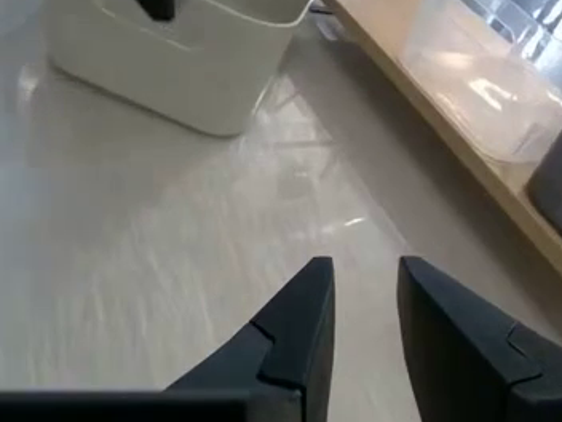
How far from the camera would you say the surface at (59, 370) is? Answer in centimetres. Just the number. 19.2
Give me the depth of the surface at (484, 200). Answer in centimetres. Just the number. 35.9
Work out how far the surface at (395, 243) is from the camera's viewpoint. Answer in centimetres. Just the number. 29.6
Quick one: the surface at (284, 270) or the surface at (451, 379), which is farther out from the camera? surface at (284, 270)
